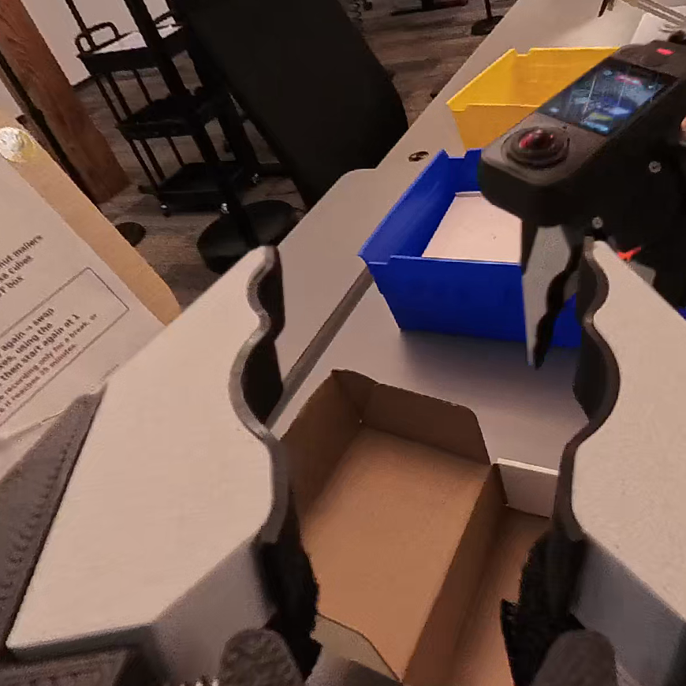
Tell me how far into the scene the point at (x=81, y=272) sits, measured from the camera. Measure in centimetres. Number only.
47.8
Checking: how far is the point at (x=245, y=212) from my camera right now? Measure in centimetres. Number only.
247.0
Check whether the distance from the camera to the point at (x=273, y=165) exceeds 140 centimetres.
Yep
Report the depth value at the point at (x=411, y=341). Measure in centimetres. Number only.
63.6
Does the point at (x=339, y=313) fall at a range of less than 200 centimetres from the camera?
Yep
